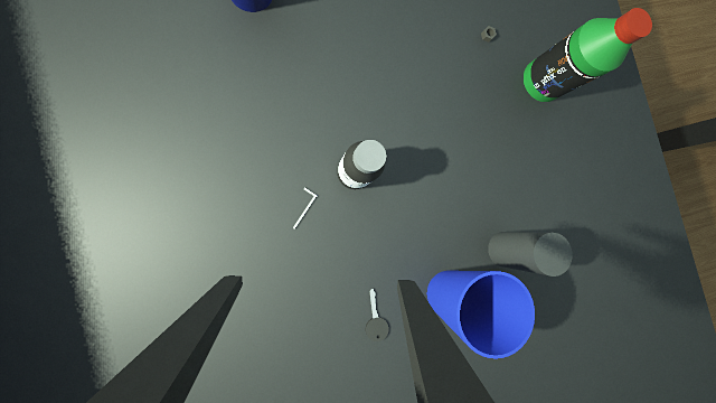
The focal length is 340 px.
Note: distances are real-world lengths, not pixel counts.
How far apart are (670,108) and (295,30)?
4.985ft

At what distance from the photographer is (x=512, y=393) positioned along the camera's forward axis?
0.423 meters

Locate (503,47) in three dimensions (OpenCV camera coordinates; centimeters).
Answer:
(19.9, -20.9, 45.9)

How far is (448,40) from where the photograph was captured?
1.461 feet

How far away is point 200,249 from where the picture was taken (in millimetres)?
374

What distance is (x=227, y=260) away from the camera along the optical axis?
378mm

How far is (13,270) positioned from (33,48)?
0.234m

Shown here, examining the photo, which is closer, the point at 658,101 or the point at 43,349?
the point at 43,349

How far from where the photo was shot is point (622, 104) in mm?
485

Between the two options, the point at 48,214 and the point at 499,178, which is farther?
the point at 499,178

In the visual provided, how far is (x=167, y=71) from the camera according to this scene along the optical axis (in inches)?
15.05

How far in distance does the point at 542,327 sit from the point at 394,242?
226 millimetres

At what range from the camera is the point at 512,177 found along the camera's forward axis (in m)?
0.446

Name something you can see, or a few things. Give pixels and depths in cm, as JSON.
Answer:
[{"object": "cylinder", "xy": [531, 252], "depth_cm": 35.1}, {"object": "cup", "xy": [484, 309], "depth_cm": 38.5}, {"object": "hex key", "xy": [307, 208], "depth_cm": 39.4}, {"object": "nut", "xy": [490, 31], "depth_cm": 45.3}, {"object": "bottle", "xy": [361, 163], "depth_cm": 31.4}]

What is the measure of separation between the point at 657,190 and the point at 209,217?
23.82 inches

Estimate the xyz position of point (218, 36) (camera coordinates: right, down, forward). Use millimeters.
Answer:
(-163, -193, 395)

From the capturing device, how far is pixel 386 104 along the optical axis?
42.4 centimetres

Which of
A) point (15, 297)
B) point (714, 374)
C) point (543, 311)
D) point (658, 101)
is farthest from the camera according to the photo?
point (658, 101)
